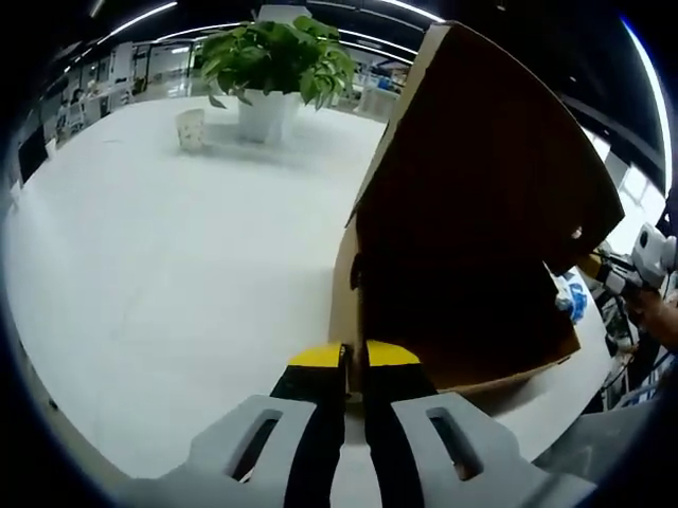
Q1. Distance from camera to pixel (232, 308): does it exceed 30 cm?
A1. no

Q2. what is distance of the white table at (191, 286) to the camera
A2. Its depth is about 18.5 cm.

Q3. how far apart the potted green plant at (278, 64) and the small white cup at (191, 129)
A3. Best guess: 21.8 cm.

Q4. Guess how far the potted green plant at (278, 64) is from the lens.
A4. Maybe 29.6 cm.

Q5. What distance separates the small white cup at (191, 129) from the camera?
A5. About 33.0 cm from the camera.

